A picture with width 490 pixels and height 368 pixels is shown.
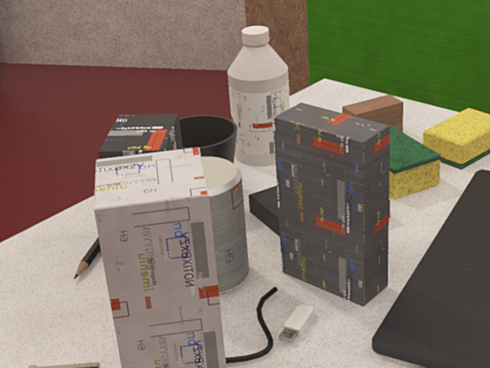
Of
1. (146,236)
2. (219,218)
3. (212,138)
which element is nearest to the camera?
(146,236)

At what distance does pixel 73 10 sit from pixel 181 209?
3.67m

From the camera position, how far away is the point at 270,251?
2.753 feet

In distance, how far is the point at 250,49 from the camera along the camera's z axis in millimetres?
956

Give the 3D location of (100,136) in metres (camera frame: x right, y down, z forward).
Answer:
(-0.578, -0.192, 3.407)

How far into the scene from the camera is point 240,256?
2.535 feet

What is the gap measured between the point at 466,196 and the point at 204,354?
0.40 meters

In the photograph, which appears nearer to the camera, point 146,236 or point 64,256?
point 146,236

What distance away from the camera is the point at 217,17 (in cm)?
385.1

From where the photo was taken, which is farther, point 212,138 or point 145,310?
point 212,138

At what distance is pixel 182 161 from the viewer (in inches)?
22.90

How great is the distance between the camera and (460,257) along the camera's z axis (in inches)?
30.93

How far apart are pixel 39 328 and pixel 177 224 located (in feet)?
0.89

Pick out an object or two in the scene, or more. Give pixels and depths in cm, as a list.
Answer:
- sponge [460, 138]: 95.7 cm
- box [333, 200]: 72.0 cm

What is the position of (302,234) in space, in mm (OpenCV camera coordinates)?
(52, 46, 763)

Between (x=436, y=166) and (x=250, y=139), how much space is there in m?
0.21

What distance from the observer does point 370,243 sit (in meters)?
0.73

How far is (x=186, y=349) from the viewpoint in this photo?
23.29 inches
